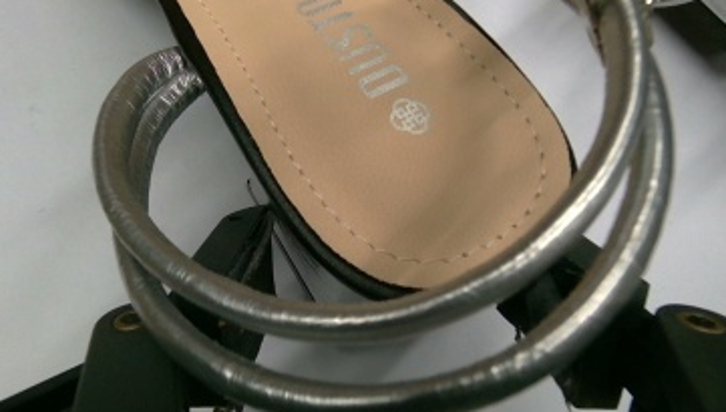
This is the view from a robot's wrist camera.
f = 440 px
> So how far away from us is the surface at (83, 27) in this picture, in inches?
5.6 inches
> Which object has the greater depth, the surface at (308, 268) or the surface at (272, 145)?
the surface at (308, 268)
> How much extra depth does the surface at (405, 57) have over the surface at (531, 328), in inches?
0.9 inches
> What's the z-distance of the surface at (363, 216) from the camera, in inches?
3.1 inches
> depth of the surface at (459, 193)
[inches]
3.2 inches
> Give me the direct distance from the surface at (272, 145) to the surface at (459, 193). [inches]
1.4 inches
